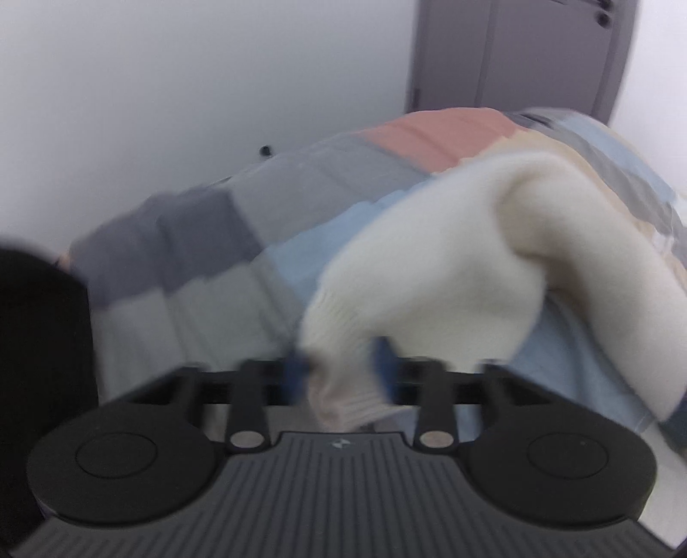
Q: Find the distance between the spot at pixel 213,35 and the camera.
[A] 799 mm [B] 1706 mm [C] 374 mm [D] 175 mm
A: A
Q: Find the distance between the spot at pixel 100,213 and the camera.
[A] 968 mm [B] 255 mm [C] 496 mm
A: A
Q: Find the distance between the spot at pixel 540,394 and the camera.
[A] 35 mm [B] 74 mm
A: B
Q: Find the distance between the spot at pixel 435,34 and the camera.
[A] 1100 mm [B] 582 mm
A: A
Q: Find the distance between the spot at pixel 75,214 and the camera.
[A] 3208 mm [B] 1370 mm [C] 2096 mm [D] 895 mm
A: D
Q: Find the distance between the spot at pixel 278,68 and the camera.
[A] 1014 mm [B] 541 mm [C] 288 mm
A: A
